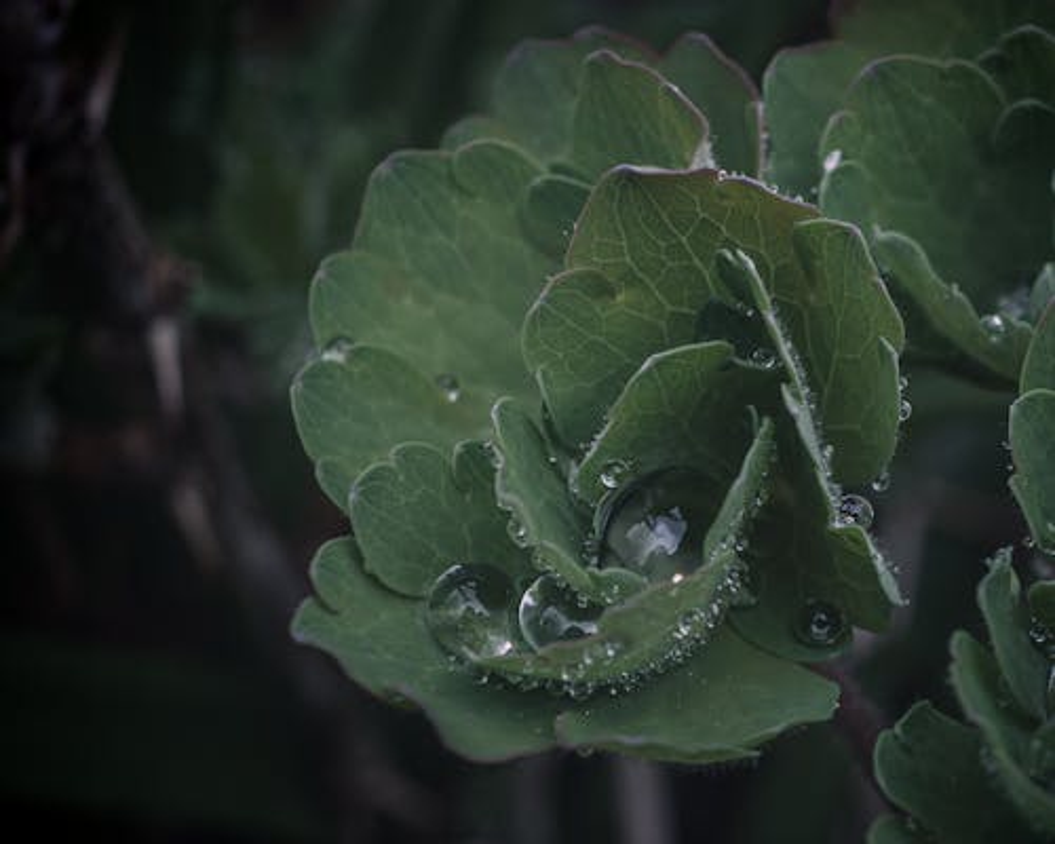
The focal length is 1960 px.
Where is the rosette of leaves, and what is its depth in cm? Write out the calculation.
Position in the image: (598, 418)
Edges: (598, 32), (598, 747)
Size in pixels = 747 − 32 = 715 px
True size ≈ 4.4 cm
Distance = focal length × true size ÷ size in pixels = 1960 × 4.4 ÷ 715 = 12.1 cm
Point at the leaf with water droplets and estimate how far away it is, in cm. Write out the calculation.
Position in the image: (663, 602)
Edges: (570, 684), (771, 461)
Size in pixels = √((771 − 570)² + (684 − 461)²) = 300 px
True size ≈ 1.7 cm
Distance = focal length × true size ÷ size in pixels = 1960 × 1.7 ÷ 300 = 11.1 cm
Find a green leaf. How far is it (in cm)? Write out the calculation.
Position in the image: (522, 716)
Edges: (294, 631), (826, 716)
Size in pixels = √((826 − 294)² + (716 − 631)²) = 539 px
True size ≈ 3.3 cm
Distance = focal length × true size ÷ size in pixels = 1960 × 3.3 ÷ 539 = 12.0 cm
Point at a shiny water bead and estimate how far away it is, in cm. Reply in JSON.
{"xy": [661, 524], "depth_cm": 12.3}
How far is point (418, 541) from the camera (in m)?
0.123
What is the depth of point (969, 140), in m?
0.135
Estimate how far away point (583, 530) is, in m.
0.121
